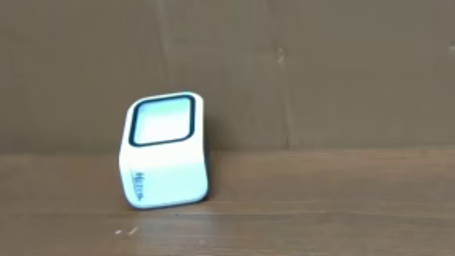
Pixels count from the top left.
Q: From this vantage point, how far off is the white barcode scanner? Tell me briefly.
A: Estimated at 54.6 cm.
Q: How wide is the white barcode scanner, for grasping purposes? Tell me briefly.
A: Roughly 9.1 cm.
